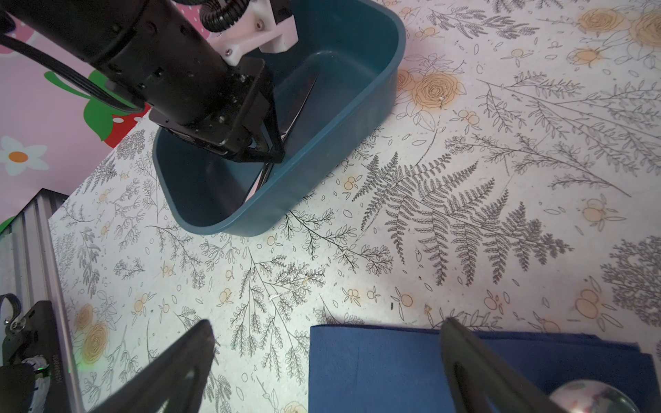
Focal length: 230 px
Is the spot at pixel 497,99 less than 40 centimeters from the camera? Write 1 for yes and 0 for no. 1
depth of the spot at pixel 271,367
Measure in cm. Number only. 19.4
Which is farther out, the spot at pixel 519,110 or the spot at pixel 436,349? spot at pixel 519,110
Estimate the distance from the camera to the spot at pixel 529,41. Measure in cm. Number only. 21.8
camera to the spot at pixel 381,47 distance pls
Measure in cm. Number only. 22.4
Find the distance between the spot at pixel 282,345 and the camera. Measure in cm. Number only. 19.7
